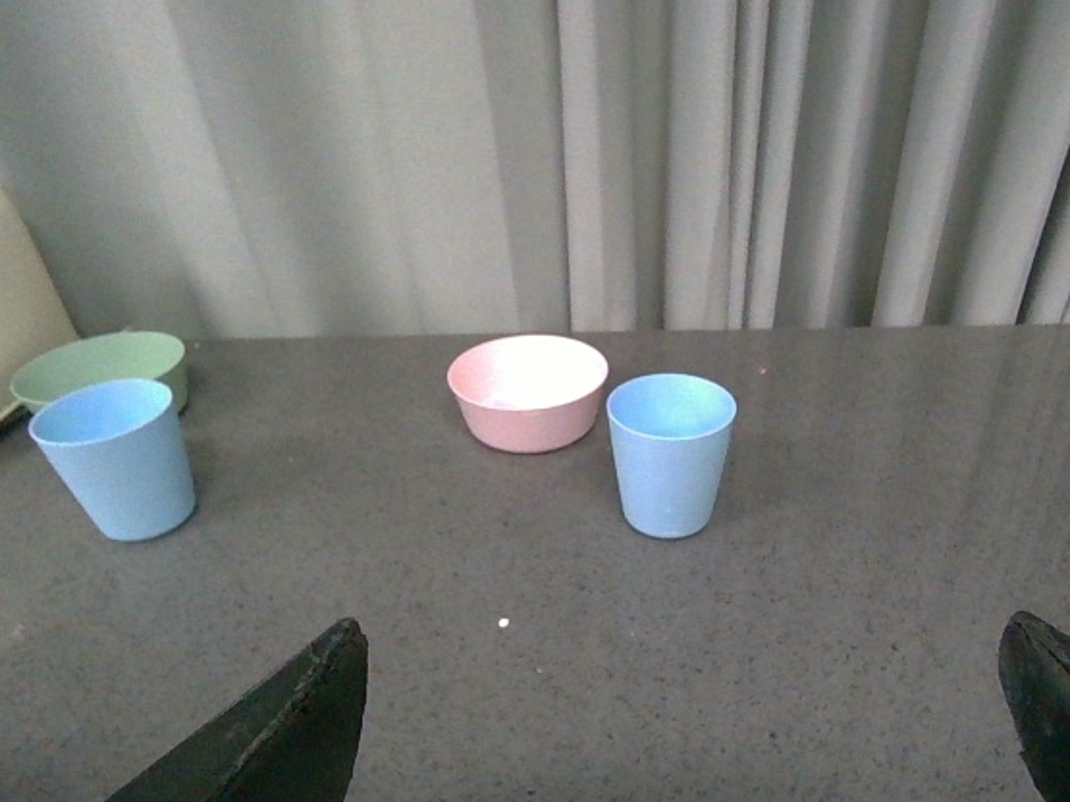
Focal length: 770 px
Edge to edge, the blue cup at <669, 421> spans 0.065 meters.
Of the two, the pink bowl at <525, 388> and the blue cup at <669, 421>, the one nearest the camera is the blue cup.
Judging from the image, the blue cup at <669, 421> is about 0.103 meters long.
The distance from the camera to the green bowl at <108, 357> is 0.633 meters.
